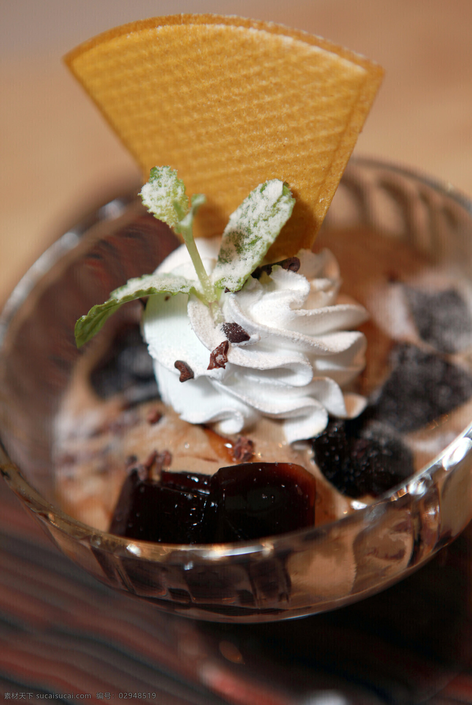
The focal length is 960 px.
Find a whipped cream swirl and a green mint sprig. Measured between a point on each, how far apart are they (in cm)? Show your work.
Whipped cream swirl: pixel (271, 352), depth ~ 18.4 cm
Green mint sprig: pixel (231, 255), depth ~ 18.0 cm
Difference in the image plane ~ 2.0 cm
Depth difference = 18.4 - 18.0 = 0.4 cm
Distance = sqrt(difference in the image plane**2 + depth difference**2) = sqrt(2.0**2 + 0.4**2) = 2.0 cm
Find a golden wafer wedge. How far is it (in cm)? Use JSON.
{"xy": [232, 111], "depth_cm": 18.2}
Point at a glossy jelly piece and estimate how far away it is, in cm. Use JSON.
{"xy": [162, 513], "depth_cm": 17.8}
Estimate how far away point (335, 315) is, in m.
0.19
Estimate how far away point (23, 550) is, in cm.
22.9
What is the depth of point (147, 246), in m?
0.24
